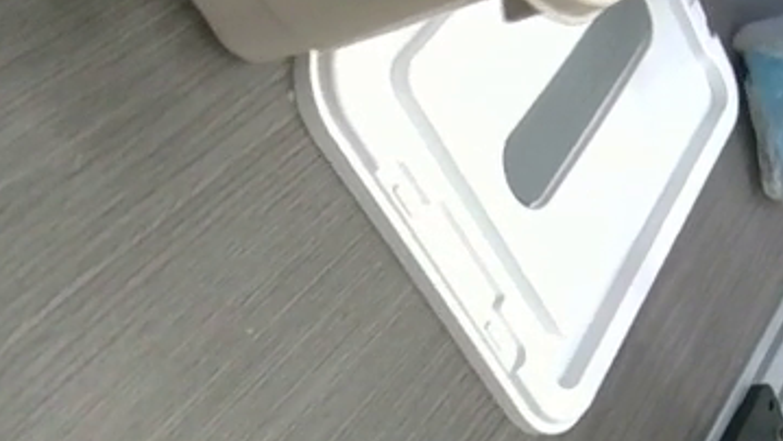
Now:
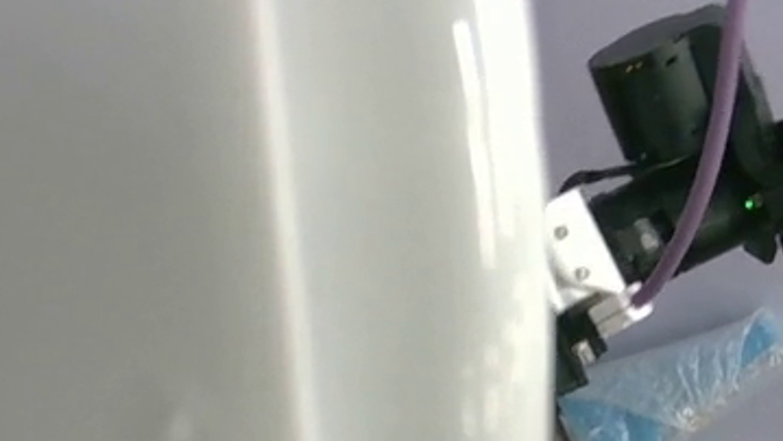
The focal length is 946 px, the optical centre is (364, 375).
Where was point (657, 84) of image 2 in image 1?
out of view
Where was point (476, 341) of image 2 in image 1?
out of view
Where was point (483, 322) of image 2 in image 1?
out of view
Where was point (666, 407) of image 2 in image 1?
out of view
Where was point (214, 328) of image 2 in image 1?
out of view
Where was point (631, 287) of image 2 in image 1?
out of view
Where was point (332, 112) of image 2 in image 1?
out of view
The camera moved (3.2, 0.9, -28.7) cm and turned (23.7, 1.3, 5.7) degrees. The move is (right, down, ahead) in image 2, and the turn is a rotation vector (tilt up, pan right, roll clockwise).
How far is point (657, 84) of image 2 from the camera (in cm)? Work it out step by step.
In image 1: out of view, so can't triangulate
Depth ≈ 43.7 cm
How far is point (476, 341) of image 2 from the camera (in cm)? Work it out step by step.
In image 1: out of view, so can't triangulate
Depth ≈ 6.7 cm
